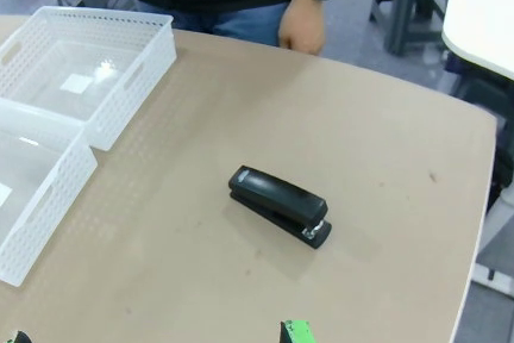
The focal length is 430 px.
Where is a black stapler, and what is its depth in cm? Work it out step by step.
Position in the image: (288, 206)
Edges: (235, 172), (330, 230)
Apparent size = √((330 - 235)² + (230 - 172)²) = 111 px
Actual size ≈ 11.8 cm
Depth = focal length × actual size / apparent size = 430 × 11.8 / 111 = 45.7 cm
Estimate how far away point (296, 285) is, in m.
0.44
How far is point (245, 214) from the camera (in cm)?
48.3
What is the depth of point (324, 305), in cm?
42.2
